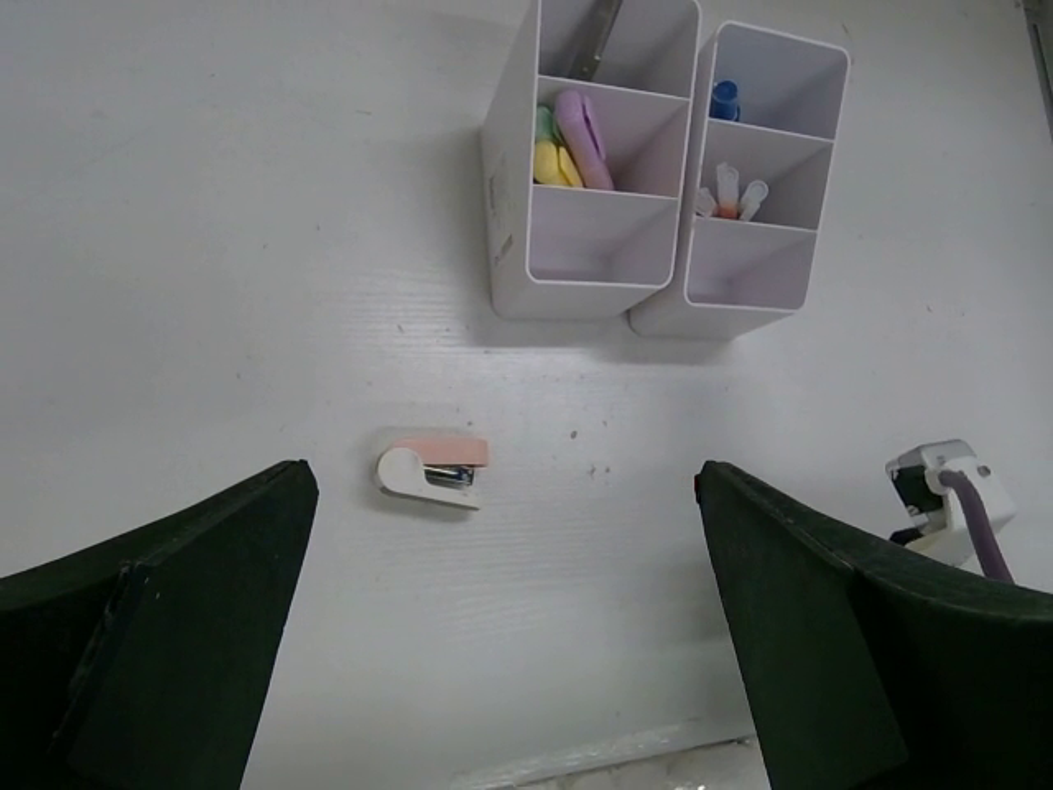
To grasp the white-pink stapler, what opening width is needed (centimetres)?
Answer:
3.6cm
The white-pink stapler — how long is it (centimetres)?
Answer:
5.6cm
Along the viewing direction, how far away is the pink highlighter (centimetres)?
Answer:
33.5cm
